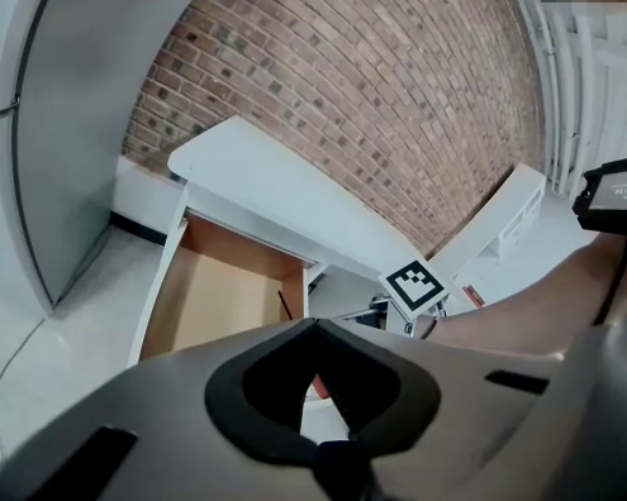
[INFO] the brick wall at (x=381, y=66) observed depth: 22.2 inches.
